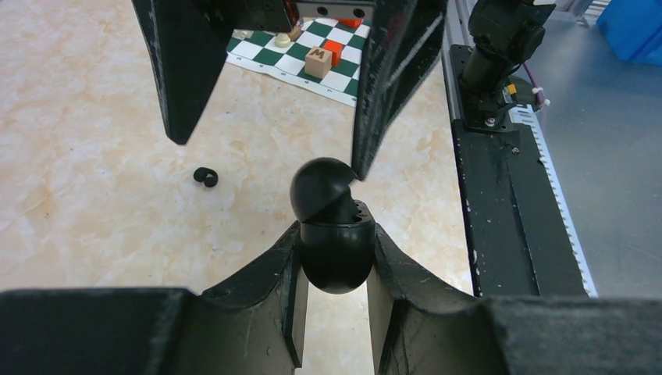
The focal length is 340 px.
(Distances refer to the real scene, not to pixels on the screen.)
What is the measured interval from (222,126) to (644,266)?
0.52 metres

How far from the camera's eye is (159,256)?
32.6 cm

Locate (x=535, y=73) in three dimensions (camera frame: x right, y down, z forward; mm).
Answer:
(336, -192, 564)

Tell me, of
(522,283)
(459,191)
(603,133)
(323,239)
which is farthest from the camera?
(603,133)

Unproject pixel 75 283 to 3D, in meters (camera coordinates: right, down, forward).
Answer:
(-0.238, 0.088, 0.304)

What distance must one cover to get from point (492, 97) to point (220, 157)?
39.2cm

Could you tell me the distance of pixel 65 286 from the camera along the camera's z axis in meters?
0.31

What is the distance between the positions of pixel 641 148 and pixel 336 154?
448mm

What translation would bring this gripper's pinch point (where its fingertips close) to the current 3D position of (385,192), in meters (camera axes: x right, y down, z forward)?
(0.057, -0.013, 0.249)

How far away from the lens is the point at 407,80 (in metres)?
0.15

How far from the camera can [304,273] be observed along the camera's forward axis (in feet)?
0.38

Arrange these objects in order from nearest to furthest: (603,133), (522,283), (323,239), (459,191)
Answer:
(323,239), (522,283), (459,191), (603,133)

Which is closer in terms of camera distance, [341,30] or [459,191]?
[459,191]

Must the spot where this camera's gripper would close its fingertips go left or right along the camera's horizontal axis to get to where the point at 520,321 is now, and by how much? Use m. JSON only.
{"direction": "right", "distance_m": 0.018}

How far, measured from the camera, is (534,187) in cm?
42.1

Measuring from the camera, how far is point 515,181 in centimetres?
42.2

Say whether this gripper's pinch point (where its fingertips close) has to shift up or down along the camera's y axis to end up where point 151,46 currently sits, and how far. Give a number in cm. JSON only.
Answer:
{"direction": "up", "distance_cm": 8.3}

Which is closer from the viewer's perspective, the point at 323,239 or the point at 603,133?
the point at 323,239

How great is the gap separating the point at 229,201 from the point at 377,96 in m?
0.28

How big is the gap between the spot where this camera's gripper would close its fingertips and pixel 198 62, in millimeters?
112

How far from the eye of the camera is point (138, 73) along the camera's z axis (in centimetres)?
46.7

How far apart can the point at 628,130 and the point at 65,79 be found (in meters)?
0.81

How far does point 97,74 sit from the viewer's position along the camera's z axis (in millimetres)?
457

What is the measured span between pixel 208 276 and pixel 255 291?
275mm

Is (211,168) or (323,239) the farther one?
(211,168)

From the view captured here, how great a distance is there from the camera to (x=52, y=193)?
0.35m

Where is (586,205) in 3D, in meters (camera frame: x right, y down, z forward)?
(0.311, 0.022, 0.415)
